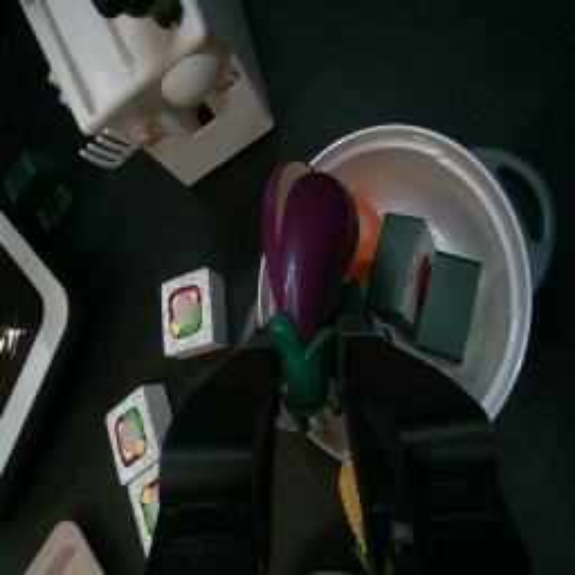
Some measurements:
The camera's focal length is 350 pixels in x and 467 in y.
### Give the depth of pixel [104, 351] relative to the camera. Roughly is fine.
10 inches

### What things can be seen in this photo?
A toy eggplant, a white bowl-like container with dark green blocks and an orange item, sushi-roll toys, a white utensil holder, a toy corn cob, a dark-centred tray with a pale rim, and black gripper fingers.

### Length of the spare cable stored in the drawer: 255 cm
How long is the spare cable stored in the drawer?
255 cm

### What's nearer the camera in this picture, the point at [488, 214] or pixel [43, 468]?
the point at [488, 214]

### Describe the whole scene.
A black gripper holds a shiny purple toy eggplant above a dark tabletop, near a round white container with toy food inside. Toy sushi pieces lie to the left, and a white holder with utensils stands at the upper left. The lighting is dim.

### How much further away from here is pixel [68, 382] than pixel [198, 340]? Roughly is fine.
2 inches

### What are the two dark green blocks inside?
The round white container

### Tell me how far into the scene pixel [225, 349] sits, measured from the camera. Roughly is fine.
9 inches

